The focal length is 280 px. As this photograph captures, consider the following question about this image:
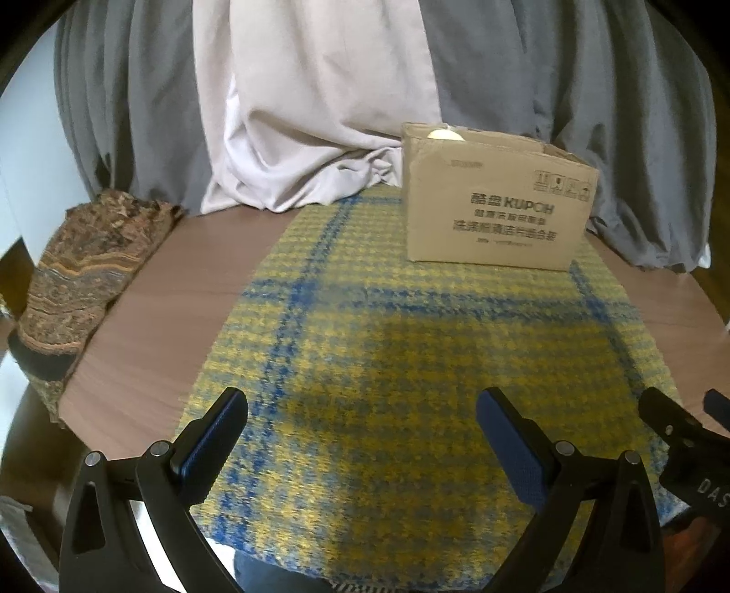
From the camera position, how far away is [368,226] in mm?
412

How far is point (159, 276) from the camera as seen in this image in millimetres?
385

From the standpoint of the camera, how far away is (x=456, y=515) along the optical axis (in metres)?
0.14

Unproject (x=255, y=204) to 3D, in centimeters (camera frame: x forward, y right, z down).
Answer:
(49.8, -20.6, -20.6)

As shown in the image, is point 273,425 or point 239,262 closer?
point 273,425

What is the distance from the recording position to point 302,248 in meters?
0.38

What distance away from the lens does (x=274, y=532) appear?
135mm

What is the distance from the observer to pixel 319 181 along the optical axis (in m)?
0.48

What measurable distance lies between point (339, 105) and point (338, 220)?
0.769 ft

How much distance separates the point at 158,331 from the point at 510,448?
373 millimetres

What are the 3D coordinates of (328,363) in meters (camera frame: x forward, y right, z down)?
(0.236, -0.027, 0.046)

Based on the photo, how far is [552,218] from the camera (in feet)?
0.84

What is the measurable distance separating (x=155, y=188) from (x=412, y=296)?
71.3 cm

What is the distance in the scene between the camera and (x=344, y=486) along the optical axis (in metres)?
0.16

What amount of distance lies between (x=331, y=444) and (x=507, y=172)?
29.6 centimetres

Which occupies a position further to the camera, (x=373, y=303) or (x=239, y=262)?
(x=239, y=262)

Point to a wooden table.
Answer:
(183, 297)
